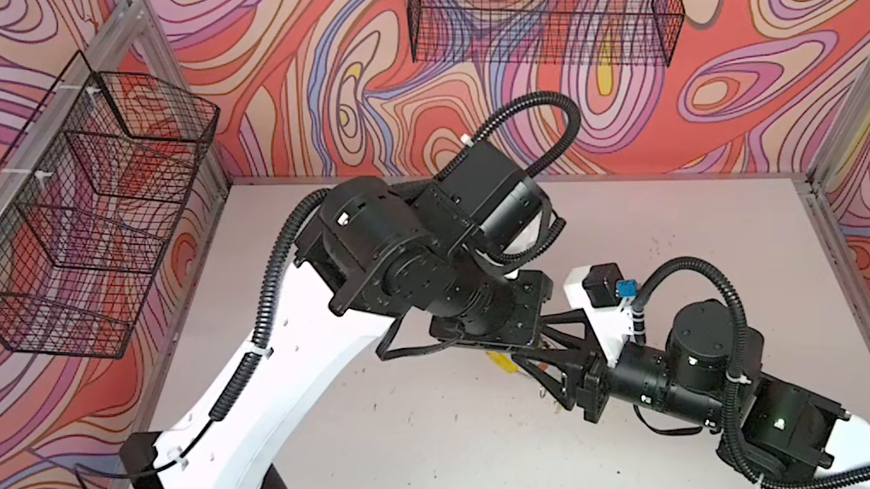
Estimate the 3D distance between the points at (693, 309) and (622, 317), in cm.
6.4
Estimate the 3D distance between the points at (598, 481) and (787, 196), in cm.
71.6
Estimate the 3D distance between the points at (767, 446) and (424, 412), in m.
0.541
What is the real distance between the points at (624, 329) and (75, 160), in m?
0.711
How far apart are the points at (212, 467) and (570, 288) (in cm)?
31.9
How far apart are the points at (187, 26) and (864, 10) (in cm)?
110.0
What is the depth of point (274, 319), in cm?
39.4
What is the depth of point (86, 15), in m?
0.874
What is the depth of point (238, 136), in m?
1.196
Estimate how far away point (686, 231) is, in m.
1.175
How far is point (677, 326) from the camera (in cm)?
52.1
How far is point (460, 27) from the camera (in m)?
1.048
